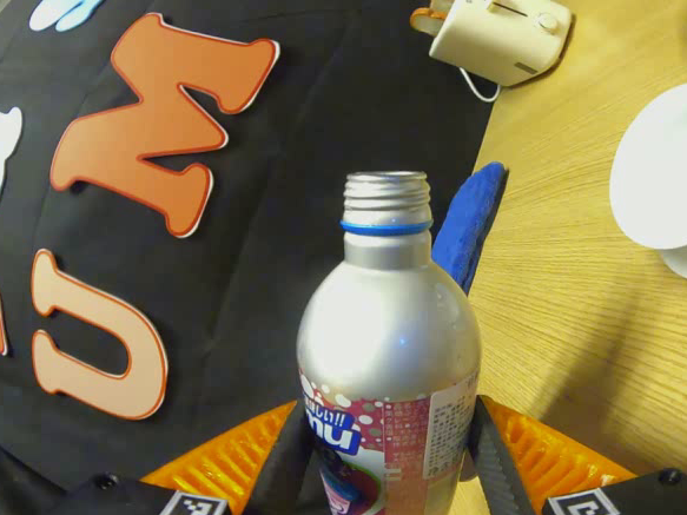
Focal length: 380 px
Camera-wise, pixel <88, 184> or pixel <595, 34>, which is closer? pixel <595, 34>
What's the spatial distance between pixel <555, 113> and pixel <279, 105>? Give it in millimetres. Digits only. 384
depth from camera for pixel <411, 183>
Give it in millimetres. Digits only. 95
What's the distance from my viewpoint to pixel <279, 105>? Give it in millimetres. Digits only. 518
